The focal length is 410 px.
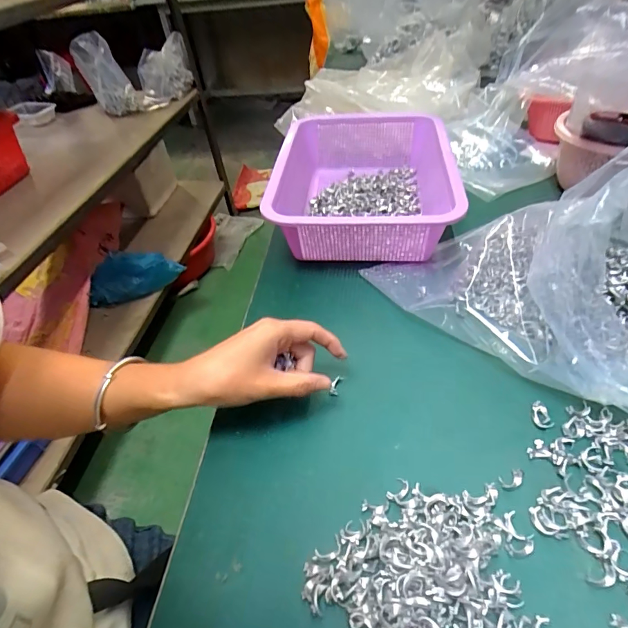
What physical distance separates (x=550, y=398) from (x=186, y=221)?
1453 millimetres

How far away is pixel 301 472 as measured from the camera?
31.7 cm

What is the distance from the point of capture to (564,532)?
0.887 ft

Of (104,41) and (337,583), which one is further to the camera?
(104,41)

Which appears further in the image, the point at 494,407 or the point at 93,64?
the point at 93,64

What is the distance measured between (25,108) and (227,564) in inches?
63.93

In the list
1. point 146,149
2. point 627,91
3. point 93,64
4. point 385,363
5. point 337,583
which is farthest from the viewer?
point 146,149

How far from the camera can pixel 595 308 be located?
0.355 metres

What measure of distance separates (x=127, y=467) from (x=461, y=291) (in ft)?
3.372

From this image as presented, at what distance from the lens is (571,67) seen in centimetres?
57.4

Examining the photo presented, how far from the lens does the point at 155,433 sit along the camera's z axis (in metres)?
1.137

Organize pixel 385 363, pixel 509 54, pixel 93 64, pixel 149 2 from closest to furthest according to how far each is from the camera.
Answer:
pixel 385 363, pixel 509 54, pixel 93 64, pixel 149 2

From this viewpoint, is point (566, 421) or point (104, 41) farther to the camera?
point (104, 41)

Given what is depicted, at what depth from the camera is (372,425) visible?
1.120 ft

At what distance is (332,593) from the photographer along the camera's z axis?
255 mm

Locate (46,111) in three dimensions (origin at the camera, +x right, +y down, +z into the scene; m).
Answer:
(-0.870, -0.659, 1.321)

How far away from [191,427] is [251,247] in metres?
0.808

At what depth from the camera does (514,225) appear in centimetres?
41.8

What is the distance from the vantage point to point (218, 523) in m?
0.293

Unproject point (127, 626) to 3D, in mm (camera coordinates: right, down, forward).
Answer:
(-149, 250, 325)

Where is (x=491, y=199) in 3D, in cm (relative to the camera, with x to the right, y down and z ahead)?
(25.1, -16.2, 57.5)

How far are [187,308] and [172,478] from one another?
2.231 feet

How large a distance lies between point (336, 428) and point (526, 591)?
164 millimetres
